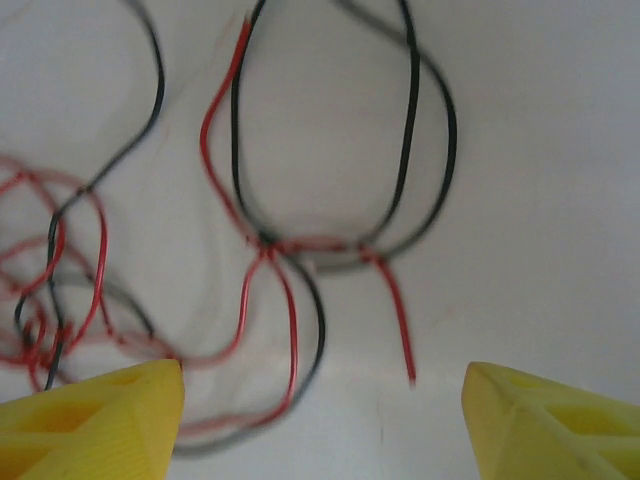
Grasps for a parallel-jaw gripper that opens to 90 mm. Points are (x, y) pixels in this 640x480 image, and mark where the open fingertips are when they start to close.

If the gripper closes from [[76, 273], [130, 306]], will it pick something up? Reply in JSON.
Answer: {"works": true}

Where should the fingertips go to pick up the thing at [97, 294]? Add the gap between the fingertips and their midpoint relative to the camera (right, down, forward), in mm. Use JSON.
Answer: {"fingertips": [[85, 275], [123, 297]], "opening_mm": 29, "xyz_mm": [-126, 27, 230]}

